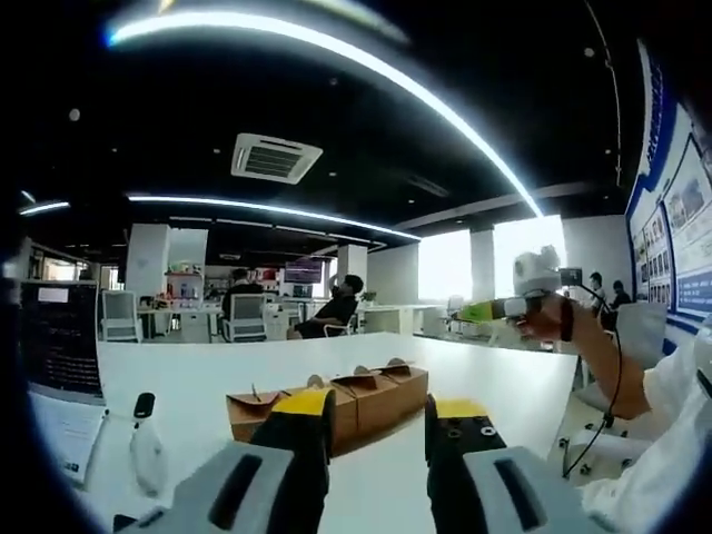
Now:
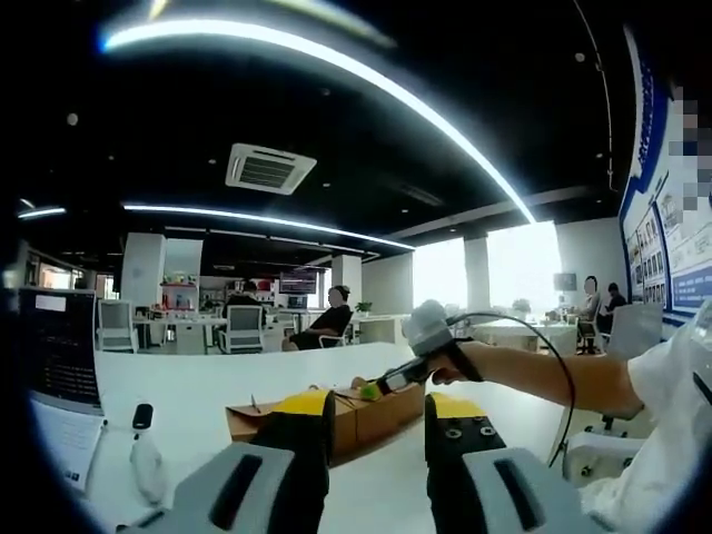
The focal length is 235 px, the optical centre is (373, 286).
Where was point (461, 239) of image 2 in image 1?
[467, 231]
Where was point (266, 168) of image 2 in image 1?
[272, 158]
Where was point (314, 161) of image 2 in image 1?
[320, 151]
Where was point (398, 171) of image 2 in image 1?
[405, 162]
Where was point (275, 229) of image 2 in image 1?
[281, 218]
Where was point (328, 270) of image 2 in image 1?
[334, 260]
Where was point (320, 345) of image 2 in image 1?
[325, 334]
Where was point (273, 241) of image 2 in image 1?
[278, 231]
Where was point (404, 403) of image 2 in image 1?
[407, 393]
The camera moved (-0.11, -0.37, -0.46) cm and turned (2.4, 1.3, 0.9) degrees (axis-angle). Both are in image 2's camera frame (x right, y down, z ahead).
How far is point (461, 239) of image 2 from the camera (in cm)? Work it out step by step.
Match in image 1: (467, 231)
Lens distortion: too large to triangulate
Depth ≈ 491.8 cm
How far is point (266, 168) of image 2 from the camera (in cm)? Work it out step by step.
Match in image 1: (272, 158)
Lens distortion: too large to triangulate
Depth ≈ 208.9 cm
